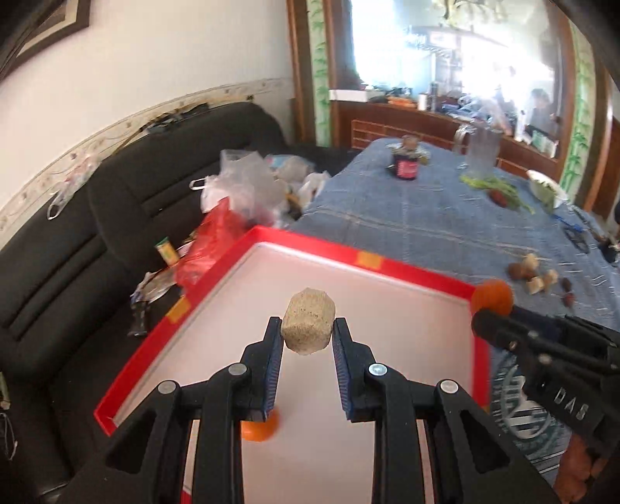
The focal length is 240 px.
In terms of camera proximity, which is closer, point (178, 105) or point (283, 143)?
point (178, 105)

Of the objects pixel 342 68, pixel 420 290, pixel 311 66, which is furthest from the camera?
pixel 311 66

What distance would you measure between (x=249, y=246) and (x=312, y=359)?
0.493ft

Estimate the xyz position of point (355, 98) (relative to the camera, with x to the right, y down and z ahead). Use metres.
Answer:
(0.232, -0.797, 0.949)

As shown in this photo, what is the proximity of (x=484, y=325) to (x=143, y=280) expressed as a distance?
908 millimetres

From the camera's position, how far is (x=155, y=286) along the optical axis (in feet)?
2.25

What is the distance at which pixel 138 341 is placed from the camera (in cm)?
55.3

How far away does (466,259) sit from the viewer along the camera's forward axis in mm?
265

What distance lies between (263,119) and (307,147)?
31.3 cm

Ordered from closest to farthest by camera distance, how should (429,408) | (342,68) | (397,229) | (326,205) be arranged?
(429,408) → (397,229) → (326,205) → (342,68)

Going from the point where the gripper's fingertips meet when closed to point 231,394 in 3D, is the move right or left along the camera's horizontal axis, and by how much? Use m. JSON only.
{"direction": "left", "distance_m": 0.023}

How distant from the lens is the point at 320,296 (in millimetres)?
116

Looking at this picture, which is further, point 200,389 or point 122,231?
point 122,231

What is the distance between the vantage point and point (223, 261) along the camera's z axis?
9.21 inches

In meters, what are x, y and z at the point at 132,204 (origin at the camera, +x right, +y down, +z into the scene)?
(-0.637, -0.211, 0.684)

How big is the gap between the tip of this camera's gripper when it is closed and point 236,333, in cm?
9.2

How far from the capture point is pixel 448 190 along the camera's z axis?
1.325ft

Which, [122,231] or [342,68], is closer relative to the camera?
[122,231]

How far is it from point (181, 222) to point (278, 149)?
2.195 ft

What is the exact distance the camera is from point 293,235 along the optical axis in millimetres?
258

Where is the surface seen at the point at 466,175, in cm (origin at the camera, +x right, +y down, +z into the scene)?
(36.9, -20.1, 44.0)

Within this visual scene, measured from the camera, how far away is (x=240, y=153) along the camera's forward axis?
752 millimetres

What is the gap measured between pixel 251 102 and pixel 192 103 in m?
0.31

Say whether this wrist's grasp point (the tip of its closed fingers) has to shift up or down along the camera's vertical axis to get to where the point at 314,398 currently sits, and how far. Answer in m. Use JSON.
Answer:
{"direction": "down", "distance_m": 0.064}

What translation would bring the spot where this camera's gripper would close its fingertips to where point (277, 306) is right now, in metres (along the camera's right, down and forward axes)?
(-0.027, 0.006, 0.087)

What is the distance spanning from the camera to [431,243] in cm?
29.1

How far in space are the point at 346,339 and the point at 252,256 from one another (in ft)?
0.63
